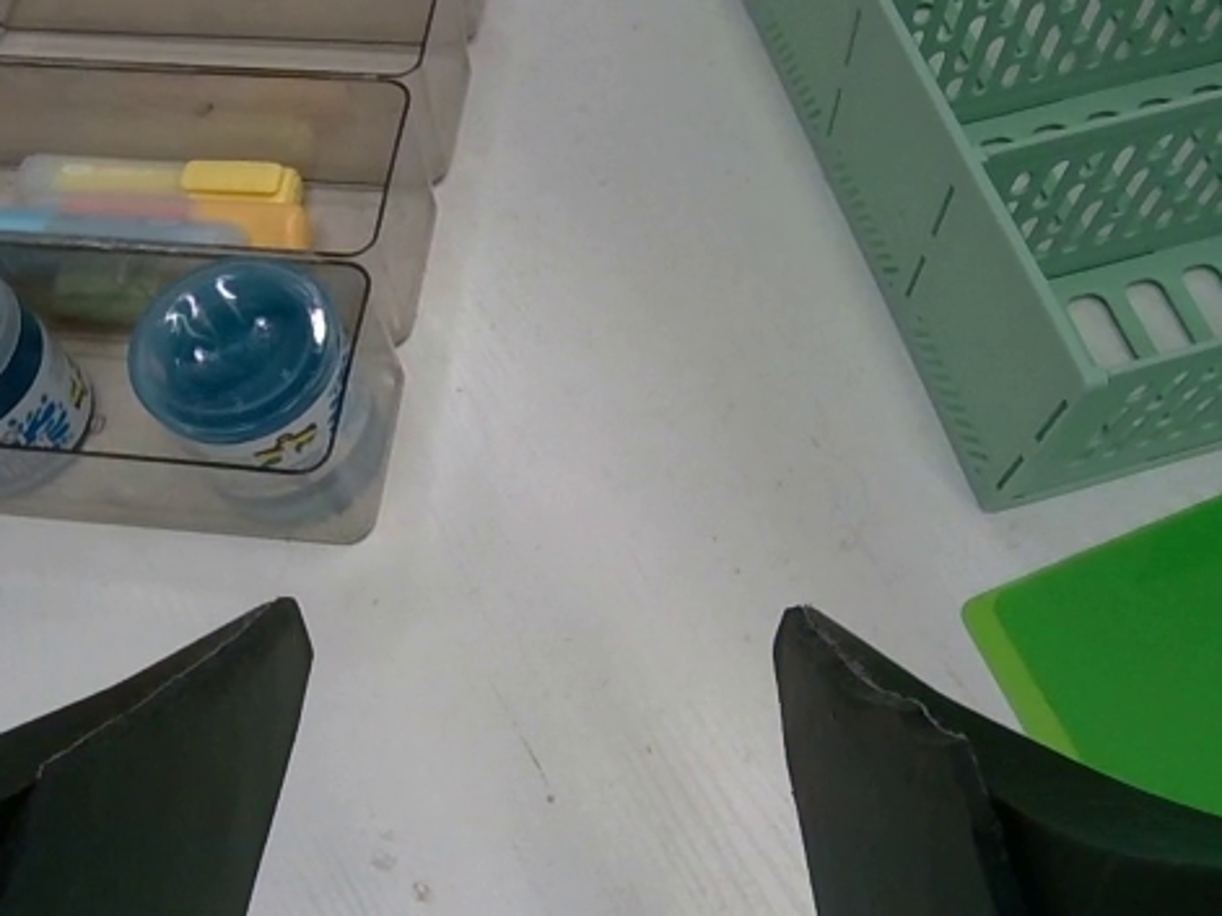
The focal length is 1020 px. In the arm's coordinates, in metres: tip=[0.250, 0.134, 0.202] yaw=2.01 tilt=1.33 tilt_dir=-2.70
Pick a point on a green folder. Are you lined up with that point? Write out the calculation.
Green folder: at (1218, 657)
Spot straight below the gripper: (573, 826)
Offset right in the picture: about 0.211 m
Offset up in the picture: about 0.052 m
Picture right, in the arm's axes = (cos(yaw), sin(yaw)) = (cos(2.01), sin(2.01)) = (-0.425, 0.905)
Picture up, in the arm's axes = (-sin(yaw), cos(yaw)) = (-0.905, -0.425)
Move = offset right * picture right + offset up * picture up = 0.211 * (-0.425, 0.905) + 0.052 * (-0.905, -0.425) = (-0.137, 0.169) m
New position = tip + move = (0.250, 0.134) + (-0.137, 0.169) = (0.113, 0.303) m
Length of the move = sqrt((-0.137)^2 + 0.169^2) = 0.218 m
Lined up (within 0.02 m)? 0.218 >= 0.02, so no
